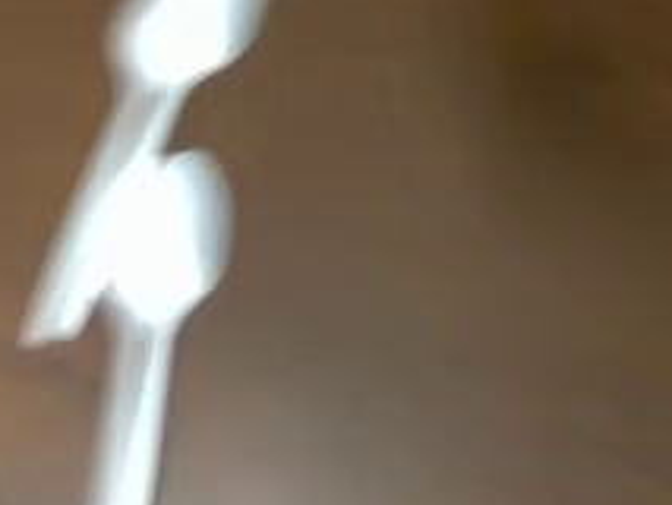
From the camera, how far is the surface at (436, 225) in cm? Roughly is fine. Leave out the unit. 39
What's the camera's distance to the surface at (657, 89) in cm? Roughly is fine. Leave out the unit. 38
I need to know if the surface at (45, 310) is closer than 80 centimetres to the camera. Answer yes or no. Yes
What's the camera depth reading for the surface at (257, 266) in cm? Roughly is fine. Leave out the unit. 39
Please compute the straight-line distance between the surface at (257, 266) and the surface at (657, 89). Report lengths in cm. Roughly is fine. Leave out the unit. 17
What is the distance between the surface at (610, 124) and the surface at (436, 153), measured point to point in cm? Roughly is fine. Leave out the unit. 7
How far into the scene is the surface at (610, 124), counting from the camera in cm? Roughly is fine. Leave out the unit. 38
